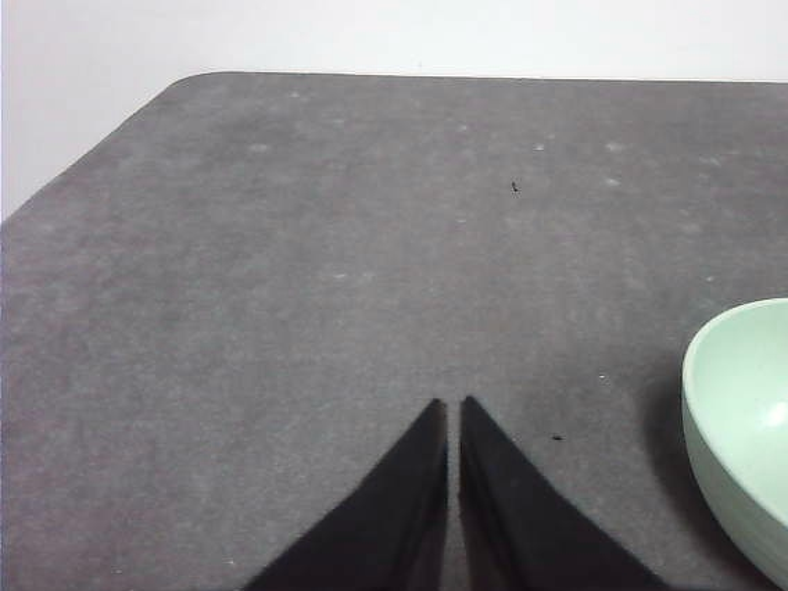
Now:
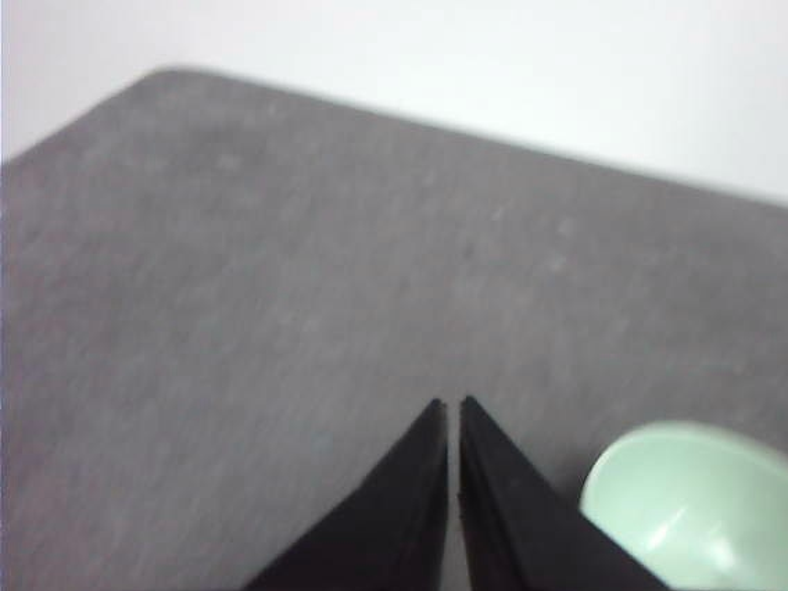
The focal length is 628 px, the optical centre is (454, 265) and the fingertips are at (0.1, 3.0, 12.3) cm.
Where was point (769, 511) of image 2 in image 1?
out of view
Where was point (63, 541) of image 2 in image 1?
[149, 510]
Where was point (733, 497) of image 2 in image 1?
out of view
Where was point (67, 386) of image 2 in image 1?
[133, 369]
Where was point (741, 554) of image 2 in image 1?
out of view
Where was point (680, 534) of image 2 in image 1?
out of view
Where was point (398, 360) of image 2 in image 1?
[460, 296]
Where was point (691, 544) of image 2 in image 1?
out of view
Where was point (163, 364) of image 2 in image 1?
[224, 336]
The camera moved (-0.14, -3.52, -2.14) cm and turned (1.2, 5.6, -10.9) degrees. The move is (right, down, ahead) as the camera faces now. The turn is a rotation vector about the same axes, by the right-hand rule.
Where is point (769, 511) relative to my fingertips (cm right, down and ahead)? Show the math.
Match in image 1: out of view, so can't triangulate
Estimated depth ≈ 29.6 cm
Right of the camera ≈ 14.7 cm
Down from the camera ≈ 11.5 cm
From the fingertips = (right, down, depth) - fingertips = (14.7, 11.5, 29.6) - (0.1, 3.0, 12.3) = (14.6, 8.5, 17.3) cm
Would the fingertips close on that exact spot? no
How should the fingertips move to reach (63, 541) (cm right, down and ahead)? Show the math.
Match in image 1: (149, 510)
Lens distortion: small
With the camera's turn undone = (149, 510) rotated by (-1.2, -5.6, 10.9) degrees = (21, 468)
Shift in y = 468 - 541 = -73 px
Pixels from centre = 468 - 265 = 203 px
Depth = (focal length × move down - pixels from centre × move ahead) / shift = (628 × (-3.52) - 203 × (-2.14)) / (-73) = (-2210.56 - (-434.42)) / (-73) = -1776.14 / (-73) = 24.3 cm
Right of the camera = (x - centre x) × depth / focal length = (63 - 454) × 24.3 / 628 = -15.1 cm
Down from the camera = (y - centre y) × depth / focal length = (541 - 265) × 24.3 / 628 = 10.7 cm
From the fingertips = (right, down, depth) - fingertips = (-15.1, 10.7, 24.3) - (0.1, 3.0, 12.3) = (-15.2, 7.7, 12.0) cm
Would the fingertips close on that exact spot? no
